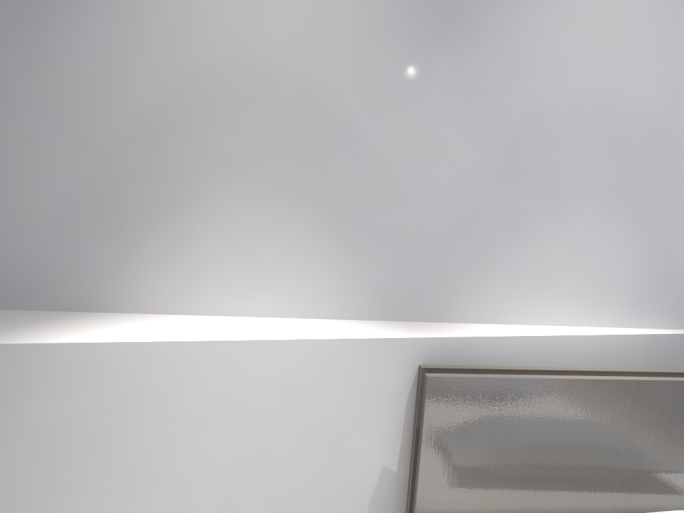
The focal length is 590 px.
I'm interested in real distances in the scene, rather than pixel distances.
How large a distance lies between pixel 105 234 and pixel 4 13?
578 mm

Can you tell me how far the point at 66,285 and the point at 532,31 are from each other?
1.43m

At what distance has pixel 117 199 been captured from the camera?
1.55m

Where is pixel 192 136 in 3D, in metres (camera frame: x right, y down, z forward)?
(-0.39, -0.31, 1.55)

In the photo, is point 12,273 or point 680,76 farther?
point 680,76

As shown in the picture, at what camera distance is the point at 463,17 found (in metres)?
1.58

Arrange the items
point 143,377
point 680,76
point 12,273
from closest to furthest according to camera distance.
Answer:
point 143,377
point 12,273
point 680,76

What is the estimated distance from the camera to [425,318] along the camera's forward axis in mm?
1739

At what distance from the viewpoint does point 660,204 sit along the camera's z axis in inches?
69.6

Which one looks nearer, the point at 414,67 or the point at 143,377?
the point at 143,377

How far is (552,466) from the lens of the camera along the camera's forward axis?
163 centimetres

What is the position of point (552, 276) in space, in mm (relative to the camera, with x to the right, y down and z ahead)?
(626, 59, 1766)

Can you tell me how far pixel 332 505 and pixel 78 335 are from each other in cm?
82

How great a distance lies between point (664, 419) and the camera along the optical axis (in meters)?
1.66

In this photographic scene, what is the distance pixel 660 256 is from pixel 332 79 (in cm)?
112

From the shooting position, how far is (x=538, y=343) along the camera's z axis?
1.70 meters

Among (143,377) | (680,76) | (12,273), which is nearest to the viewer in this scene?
(143,377)

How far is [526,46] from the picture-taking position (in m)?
1.62

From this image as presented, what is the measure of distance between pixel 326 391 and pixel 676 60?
4.45 ft

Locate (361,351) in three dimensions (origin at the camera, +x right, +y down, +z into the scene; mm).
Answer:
(50, 251, 1565)

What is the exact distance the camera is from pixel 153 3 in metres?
1.47

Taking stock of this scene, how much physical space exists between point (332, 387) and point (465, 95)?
87 cm

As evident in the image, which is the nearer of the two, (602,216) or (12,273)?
(12,273)
